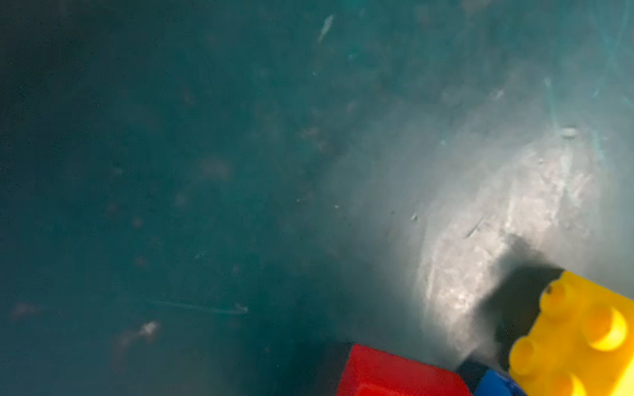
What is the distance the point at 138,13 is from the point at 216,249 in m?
0.050

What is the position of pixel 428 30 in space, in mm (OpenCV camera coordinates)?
(27, -36, 90)

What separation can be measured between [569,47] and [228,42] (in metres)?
0.081

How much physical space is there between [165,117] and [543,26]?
9.1cm

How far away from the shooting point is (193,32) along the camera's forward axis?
9.2 centimetres

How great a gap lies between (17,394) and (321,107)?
0.097 meters

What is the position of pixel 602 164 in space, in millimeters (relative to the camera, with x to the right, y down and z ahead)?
(76, -8, 93)

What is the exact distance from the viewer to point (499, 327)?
101 mm

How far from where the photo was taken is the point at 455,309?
0.329 ft

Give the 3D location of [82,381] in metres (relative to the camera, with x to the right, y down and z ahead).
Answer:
(-0.056, 0.042, 0.106)

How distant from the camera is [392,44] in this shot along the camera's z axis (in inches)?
3.58

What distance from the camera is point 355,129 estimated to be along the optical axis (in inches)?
3.71

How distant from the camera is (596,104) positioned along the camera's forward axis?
0.091 meters

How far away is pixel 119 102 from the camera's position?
0.095 metres

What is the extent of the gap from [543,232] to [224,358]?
0.291ft

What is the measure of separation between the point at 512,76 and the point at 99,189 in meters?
0.100

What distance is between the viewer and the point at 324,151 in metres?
0.095

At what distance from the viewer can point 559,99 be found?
0.091 metres
